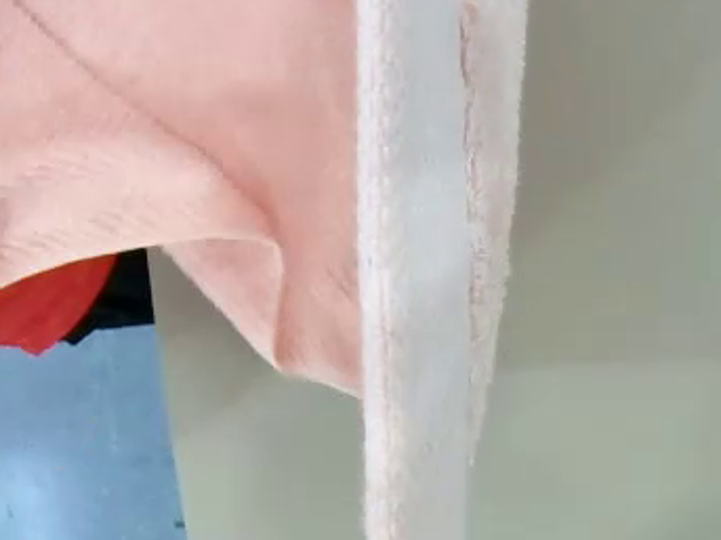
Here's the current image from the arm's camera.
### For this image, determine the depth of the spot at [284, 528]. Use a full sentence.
Relative to the camera, the spot at [284, 528] sits at a depth of 56 cm.

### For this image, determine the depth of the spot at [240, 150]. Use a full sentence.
Relative to the camera, the spot at [240, 150] sits at a depth of 46 cm.

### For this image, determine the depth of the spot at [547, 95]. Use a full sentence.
Relative to the camera, the spot at [547, 95] sits at a depth of 46 cm.

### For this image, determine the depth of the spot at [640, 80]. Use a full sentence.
Relative to the camera, the spot at [640, 80] sits at a depth of 44 cm.

